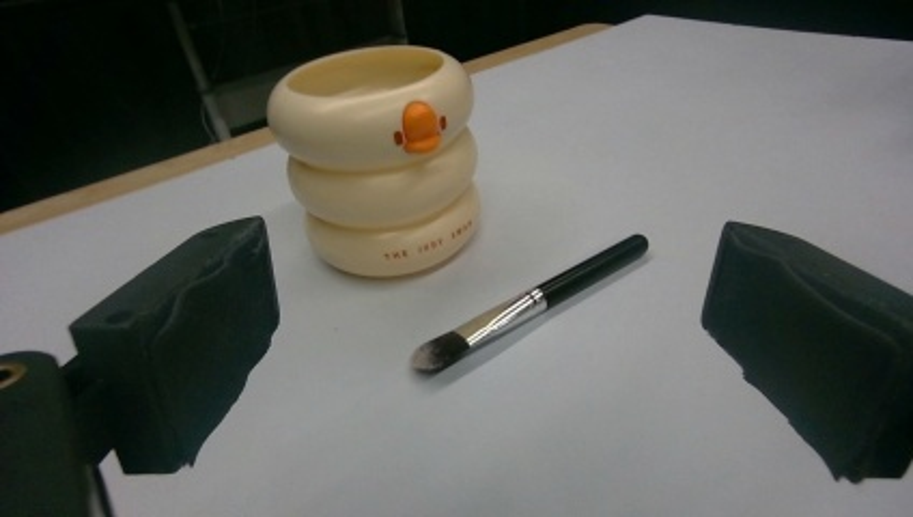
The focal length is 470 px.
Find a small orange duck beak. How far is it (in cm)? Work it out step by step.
Pixel: (420, 136)
Edges: (413, 151), (428, 106)
Span in the image = sqrt((428 - 413)^2 + (151 - 106)^2) = 47 px
Physical span: about 2.0 cm
Distance = focal length * physical span / span in the image = 470 * 2.0 / 47 = 20.0 cm
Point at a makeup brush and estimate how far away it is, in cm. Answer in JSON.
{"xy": [504, 317], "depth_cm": 21.7}
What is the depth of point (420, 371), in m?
0.205
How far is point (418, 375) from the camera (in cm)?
20.4
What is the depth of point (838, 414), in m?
0.063
